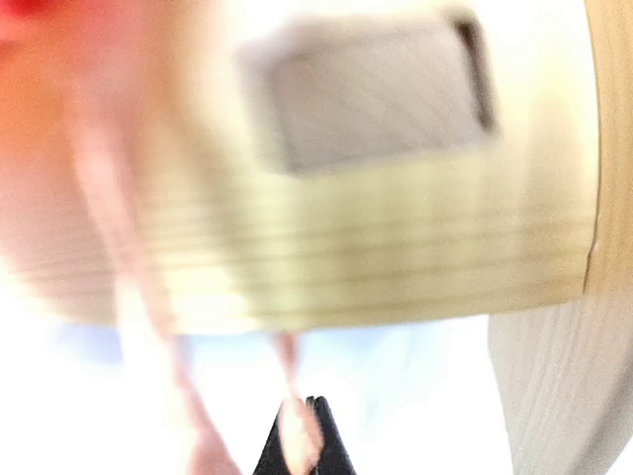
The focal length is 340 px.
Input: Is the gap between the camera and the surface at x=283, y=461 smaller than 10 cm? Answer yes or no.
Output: Yes
